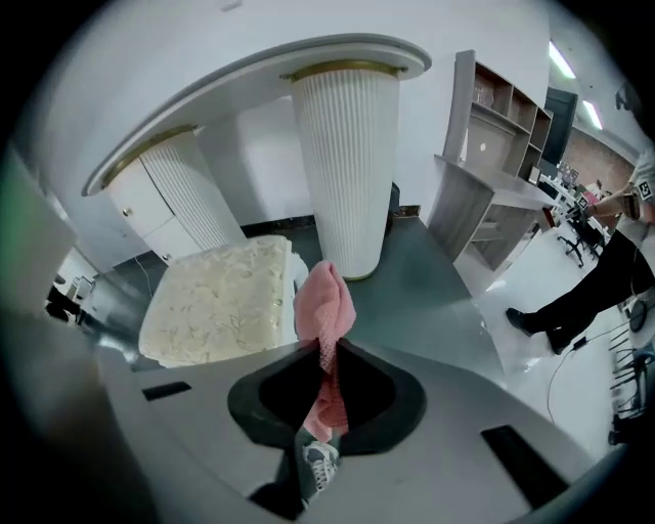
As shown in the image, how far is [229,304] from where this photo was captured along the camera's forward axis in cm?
20.2

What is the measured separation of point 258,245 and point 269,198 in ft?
2.31

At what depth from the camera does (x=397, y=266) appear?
73.3 centimetres

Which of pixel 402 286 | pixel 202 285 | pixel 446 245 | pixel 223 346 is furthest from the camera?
pixel 446 245

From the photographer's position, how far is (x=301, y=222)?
1.00m

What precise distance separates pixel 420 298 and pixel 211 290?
72.6 centimetres

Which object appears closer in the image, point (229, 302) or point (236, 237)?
point (229, 302)

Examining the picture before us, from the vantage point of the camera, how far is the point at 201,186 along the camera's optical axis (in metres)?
0.43

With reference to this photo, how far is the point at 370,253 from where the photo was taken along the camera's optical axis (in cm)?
59.7

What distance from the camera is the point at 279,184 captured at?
794 millimetres

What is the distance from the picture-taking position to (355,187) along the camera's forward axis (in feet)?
1.26

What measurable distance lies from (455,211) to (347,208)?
0.74 meters

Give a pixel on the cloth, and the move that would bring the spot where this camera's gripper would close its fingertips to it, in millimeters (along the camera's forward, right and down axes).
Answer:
(324, 307), offset (3, 3, -20)

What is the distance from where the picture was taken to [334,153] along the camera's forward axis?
32.1 cm

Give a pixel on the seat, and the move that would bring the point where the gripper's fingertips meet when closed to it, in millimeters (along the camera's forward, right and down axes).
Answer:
(215, 301), offset (100, -174, 9)

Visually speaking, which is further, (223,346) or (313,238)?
(313,238)

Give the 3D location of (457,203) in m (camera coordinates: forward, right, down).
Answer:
(0.688, 0.722, -0.333)

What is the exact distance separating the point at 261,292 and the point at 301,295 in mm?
114

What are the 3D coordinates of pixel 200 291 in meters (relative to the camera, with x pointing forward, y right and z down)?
(0.222, -0.229, 0.051)
